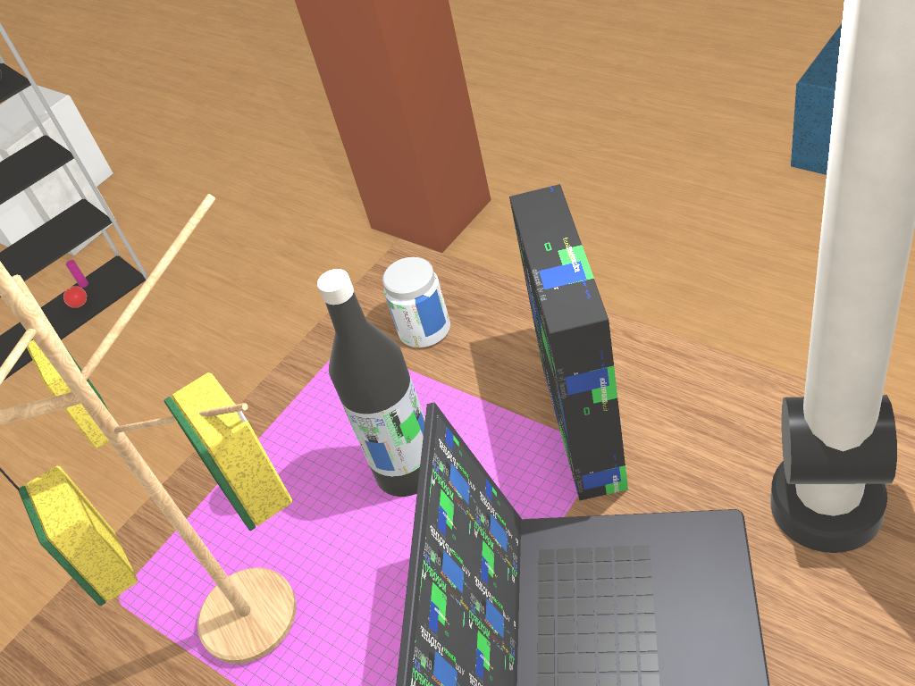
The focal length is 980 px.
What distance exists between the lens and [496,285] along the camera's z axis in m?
1.292

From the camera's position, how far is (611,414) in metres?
0.946

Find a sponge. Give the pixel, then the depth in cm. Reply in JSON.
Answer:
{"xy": [77, 535], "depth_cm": 78.1}

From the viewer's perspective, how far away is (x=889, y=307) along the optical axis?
2.429 feet

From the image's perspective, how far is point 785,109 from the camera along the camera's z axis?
277.8 cm

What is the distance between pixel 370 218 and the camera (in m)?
2.733

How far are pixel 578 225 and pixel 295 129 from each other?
1.100 meters

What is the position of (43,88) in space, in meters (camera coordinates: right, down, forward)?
(-1.291, -0.792, 3.054)

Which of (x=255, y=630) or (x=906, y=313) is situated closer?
(x=255, y=630)

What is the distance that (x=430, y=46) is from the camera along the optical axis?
2312 mm

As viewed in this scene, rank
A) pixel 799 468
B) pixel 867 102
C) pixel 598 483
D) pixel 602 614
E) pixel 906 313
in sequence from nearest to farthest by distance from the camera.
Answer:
pixel 867 102, pixel 799 468, pixel 602 614, pixel 598 483, pixel 906 313

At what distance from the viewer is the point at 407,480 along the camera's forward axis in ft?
3.510

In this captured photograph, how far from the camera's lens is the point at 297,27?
3659mm

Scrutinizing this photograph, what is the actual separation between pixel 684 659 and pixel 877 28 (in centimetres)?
57.3

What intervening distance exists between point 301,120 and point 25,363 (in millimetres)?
1174

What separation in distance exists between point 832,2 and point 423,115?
5.085ft

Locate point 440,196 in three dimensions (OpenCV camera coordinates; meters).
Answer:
(-0.043, -0.382, 2.546)

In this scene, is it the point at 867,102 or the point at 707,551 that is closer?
the point at 867,102
